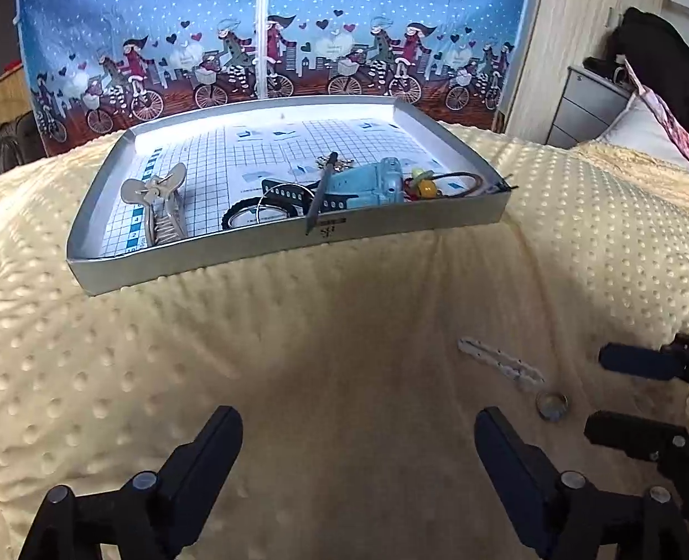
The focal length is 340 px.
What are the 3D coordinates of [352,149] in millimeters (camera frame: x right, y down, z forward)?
(8, -139, 343)

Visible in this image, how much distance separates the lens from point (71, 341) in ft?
0.503

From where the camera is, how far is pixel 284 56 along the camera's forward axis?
734mm

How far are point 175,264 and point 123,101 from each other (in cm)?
90.0

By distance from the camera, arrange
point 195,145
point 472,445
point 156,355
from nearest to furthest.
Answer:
1. point 472,445
2. point 156,355
3. point 195,145

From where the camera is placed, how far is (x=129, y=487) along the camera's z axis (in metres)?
0.058

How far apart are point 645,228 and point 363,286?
35.8 centimetres

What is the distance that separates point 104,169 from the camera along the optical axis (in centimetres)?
26.2

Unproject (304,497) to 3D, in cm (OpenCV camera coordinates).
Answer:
(-1.8, 9.0, 12.1)

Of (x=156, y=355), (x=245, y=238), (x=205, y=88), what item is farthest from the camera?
(x=205, y=88)

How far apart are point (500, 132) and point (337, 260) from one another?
3.870 ft

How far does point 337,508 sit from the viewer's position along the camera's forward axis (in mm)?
119

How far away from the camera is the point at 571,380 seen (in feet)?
0.561

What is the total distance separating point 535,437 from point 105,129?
46.12 inches

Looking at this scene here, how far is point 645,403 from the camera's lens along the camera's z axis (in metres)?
0.155

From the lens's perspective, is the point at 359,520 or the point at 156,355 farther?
the point at 156,355

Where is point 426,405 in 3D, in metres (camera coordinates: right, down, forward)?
(0.041, 0.062, 0.158)

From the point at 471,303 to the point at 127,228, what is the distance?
27.0 centimetres

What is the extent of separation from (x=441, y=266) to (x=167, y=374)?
18.5cm

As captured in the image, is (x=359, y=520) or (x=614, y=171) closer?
(x=359, y=520)

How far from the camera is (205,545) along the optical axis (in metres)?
0.097

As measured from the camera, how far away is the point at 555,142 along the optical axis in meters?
1.063

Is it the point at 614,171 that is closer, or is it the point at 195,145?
the point at 195,145
